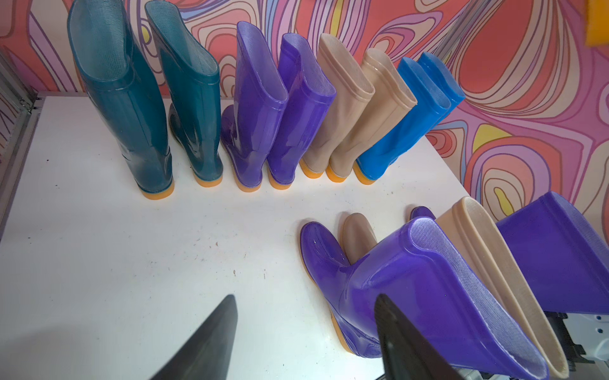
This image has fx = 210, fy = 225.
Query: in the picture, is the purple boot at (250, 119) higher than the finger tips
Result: yes
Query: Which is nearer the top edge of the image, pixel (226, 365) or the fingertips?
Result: the fingertips
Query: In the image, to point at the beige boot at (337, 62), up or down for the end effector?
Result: up
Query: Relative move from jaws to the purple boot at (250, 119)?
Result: left: 8.1 centimetres / up: 2.9 centimetres / forward: 26.2 centimetres
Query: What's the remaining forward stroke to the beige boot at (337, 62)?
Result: 35.8 centimetres
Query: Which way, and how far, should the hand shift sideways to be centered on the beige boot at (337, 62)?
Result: right: 5.6 centimetres
